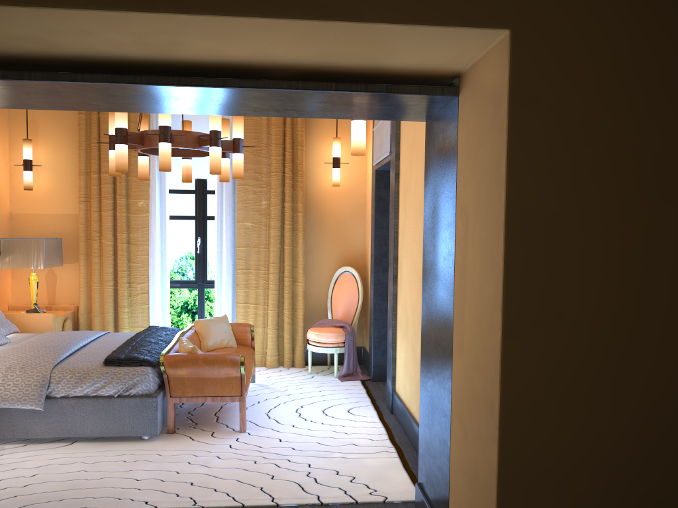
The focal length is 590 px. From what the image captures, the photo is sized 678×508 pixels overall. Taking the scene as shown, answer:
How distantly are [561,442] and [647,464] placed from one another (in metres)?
0.33

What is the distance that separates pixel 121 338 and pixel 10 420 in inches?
49.7

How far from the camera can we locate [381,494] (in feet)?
11.2

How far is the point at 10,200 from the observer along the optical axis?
20.9 ft

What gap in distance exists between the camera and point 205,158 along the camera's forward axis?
6.74 meters

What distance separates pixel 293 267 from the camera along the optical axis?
6.56 metres

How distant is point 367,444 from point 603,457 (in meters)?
2.37

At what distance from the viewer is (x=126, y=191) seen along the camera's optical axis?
20.8ft

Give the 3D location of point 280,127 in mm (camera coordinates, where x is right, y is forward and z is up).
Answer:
(-636, 6372, 1503)

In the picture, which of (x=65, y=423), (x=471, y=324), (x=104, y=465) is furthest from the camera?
(x=65, y=423)

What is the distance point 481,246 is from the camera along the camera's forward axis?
7.14 ft

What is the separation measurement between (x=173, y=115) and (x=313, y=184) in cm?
178

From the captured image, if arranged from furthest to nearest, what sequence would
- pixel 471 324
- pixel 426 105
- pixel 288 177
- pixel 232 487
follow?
pixel 288 177 → pixel 232 487 → pixel 426 105 → pixel 471 324

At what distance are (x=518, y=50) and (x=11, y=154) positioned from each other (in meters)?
6.06

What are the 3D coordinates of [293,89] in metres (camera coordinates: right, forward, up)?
(-0.19, 2.41, 0.73)

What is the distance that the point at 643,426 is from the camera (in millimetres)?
2045

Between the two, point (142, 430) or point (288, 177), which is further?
point (288, 177)

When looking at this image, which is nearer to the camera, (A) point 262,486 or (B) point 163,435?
(A) point 262,486

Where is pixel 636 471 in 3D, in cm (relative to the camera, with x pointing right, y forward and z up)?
(104, 205, -72)

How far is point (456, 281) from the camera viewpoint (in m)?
2.49

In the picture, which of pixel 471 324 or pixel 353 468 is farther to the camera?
pixel 353 468

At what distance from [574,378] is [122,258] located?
210 inches

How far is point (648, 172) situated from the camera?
199 cm
